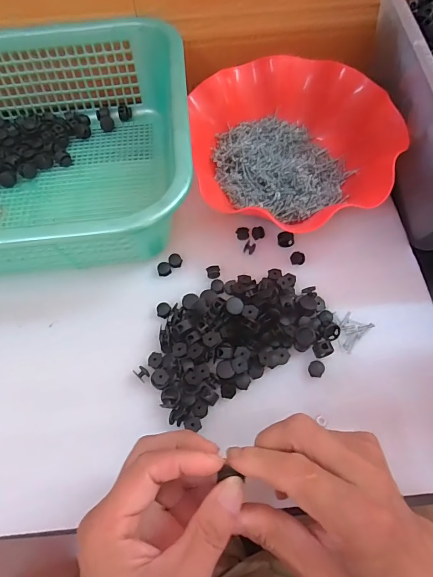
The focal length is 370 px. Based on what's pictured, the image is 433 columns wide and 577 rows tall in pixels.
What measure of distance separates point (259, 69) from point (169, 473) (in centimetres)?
42.3

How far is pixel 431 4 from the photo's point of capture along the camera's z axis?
0.370 m

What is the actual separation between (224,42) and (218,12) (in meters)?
0.031

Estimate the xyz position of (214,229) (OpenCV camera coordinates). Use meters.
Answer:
(-0.002, -0.063, 0.389)

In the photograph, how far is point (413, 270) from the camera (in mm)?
366

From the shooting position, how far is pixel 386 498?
0.199m

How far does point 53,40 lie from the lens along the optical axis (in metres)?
0.418

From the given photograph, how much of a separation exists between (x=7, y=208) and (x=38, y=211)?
0.112 feet

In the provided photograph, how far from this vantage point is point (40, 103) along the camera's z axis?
0.471 m

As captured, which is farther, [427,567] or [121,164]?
[121,164]

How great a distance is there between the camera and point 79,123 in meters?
0.458

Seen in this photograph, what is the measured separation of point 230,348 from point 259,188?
176 mm

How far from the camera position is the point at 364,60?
436 millimetres

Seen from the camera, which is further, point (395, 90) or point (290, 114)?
point (290, 114)

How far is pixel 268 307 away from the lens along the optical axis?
32.7 cm

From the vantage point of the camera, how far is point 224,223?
389mm

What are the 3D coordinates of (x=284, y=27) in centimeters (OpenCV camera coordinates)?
(8.2, -31.5, 44.2)

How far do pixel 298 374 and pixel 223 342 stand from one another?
7.3 cm

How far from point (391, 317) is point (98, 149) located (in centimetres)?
38.7

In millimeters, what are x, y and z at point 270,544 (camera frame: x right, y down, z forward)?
(31, 147, 210)

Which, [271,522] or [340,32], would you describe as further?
[340,32]

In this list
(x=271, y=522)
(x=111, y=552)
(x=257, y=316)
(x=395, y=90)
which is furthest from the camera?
(x=395, y=90)

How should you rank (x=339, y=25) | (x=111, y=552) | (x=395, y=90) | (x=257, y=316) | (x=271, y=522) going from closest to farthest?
(x=111, y=552) → (x=271, y=522) → (x=257, y=316) → (x=395, y=90) → (x=339, y=25)
